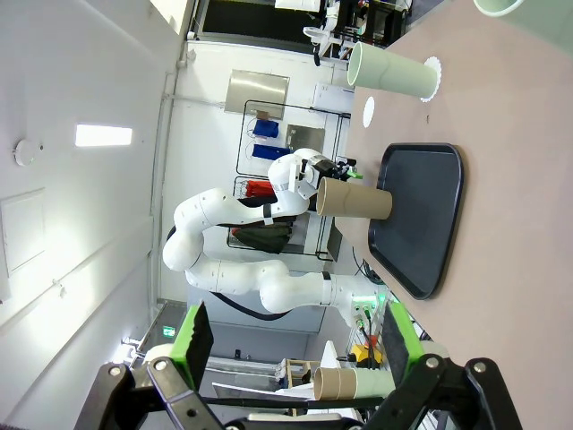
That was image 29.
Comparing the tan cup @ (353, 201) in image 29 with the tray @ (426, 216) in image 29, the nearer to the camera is the tray.
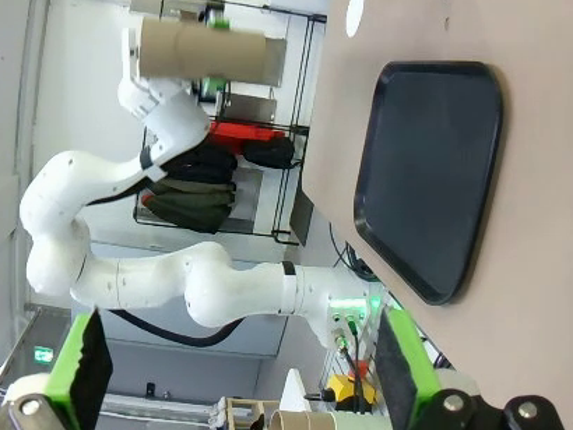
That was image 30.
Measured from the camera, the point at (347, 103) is 0.94 metres away.
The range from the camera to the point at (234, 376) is 5.07 metres.
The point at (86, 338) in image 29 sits 2.78 metres from the camera.
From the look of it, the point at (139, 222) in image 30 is 4.24 metres from the camera.
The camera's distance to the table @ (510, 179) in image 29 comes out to 0.33 metres.
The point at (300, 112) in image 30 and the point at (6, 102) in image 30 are 2.54 metres apart.
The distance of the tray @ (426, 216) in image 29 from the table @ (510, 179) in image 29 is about 0.21 metres.
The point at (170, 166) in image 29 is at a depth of 4.36 metres.
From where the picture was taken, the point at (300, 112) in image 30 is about 4.40 metres away.
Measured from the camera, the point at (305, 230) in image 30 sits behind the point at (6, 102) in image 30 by 0.79 metres.
